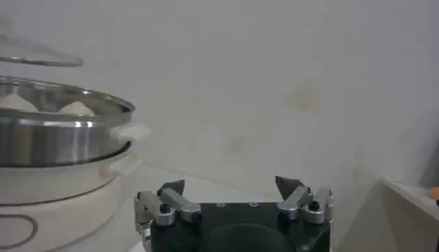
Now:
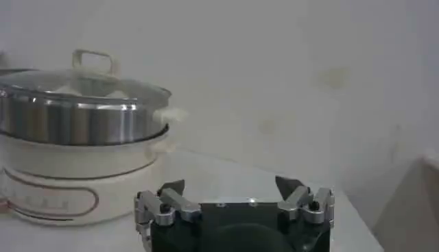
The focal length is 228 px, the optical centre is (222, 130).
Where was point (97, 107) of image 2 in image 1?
[45, 123]
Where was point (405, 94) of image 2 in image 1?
[367, 120]
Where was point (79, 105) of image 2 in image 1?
[21, 121]
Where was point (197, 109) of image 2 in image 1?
[166, 123]
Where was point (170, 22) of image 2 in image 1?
[143, 33]
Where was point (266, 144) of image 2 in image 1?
[236, 163]
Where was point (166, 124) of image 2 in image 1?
[127, 142]
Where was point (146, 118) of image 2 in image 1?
[103, 135]
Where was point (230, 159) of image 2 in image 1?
[198, 176]
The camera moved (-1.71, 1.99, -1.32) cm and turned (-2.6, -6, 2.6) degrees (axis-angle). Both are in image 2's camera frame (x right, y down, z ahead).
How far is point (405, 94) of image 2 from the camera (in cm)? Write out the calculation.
In image 1: (367, 120)
Lens distortion: small
Without the rotation = (367, 120) rotated by (2.6, 6, -2.6) degrees = (403, 101)
Parallax in y = 101 - 94 = 7 px, too small to triangulate
Estimated depth ~ 58.2 cm
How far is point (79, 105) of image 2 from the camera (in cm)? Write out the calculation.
In image 1: (21, 121)
Lens distortion: small
Without the rotation = (21, 121) rotated by (2.6, 6, -2.6) degrees = (59, 120)
Parallax in x = 59 - 79 = -20 px
Pixels from centre = 59 - 222 = -163 px
Depth = (focal length * move right - pixels from centre * move ahead) / parallax = (228 * (-1.71) - (-163) * (-1.32)) / (-20) = (-389.88 - 215.16) / (-20) = -605.04 / (-20) = 30.3 cm
